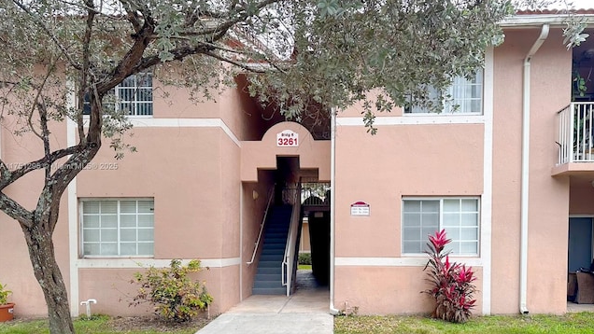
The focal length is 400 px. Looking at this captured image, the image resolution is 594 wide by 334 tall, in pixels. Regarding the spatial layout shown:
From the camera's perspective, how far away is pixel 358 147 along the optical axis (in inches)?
316

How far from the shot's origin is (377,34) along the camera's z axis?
13.7 ft

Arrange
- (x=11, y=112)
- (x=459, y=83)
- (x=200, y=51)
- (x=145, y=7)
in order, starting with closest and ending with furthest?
1. (x=145, y=7)
2. (x=200, y=51)
3. (x=11, y=112)
4. (x=459, y=83)

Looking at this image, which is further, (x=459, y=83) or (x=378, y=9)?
(x=459, y=83)

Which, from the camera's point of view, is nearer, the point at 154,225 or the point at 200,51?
the point at 200,51

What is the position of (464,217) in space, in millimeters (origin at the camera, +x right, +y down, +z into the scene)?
(3289, 999, 7930)

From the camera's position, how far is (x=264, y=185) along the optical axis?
11.8m

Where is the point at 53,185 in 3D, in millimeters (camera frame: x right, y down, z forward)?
(-2817, 211, 4680)

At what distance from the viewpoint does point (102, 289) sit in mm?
7766

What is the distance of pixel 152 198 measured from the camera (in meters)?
7.86

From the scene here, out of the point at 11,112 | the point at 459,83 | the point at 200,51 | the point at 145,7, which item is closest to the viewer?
the point at 145,7

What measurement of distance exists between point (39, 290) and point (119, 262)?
5.42 feet

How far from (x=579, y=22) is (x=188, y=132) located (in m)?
6.31

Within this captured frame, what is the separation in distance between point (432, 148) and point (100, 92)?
19.3 ft

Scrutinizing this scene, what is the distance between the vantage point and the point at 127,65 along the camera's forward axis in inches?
190

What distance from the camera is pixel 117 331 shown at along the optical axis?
6.82 m

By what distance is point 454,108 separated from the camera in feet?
15.9

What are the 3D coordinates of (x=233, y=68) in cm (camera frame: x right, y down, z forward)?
(-109, -168, 691)

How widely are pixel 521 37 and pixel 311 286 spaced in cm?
799

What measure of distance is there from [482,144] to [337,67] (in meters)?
4.80

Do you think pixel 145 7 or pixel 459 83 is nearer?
pixel 145 7

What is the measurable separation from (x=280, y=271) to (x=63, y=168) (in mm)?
6831

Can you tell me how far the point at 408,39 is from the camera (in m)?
4.07
